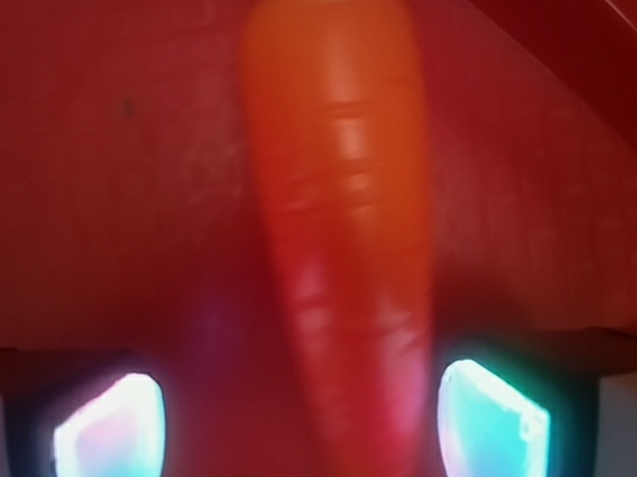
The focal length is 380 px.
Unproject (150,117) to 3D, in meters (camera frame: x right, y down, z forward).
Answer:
(-0.037, -0.027, 0.079)

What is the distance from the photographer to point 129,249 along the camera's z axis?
0.081 metres

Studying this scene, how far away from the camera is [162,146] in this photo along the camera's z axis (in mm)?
80

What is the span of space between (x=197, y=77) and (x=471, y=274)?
0.249 feet

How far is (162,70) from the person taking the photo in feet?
0.258

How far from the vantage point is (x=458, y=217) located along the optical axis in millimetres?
88

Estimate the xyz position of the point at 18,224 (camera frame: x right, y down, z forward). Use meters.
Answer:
(-0.068, -0.003, 0.078)

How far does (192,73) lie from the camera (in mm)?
79

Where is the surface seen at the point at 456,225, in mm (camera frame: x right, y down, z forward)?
(31, -3, 88)

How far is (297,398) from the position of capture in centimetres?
8.7

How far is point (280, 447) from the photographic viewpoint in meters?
0.088

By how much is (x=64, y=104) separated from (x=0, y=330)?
0.180ft

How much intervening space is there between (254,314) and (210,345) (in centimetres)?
1.2

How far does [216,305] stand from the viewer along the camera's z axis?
0.084m

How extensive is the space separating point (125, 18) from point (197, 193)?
0.042 m

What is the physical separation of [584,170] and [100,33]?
0.116 meters

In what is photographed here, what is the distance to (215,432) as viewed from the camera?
8.6 centimetres

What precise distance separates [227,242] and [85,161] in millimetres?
37
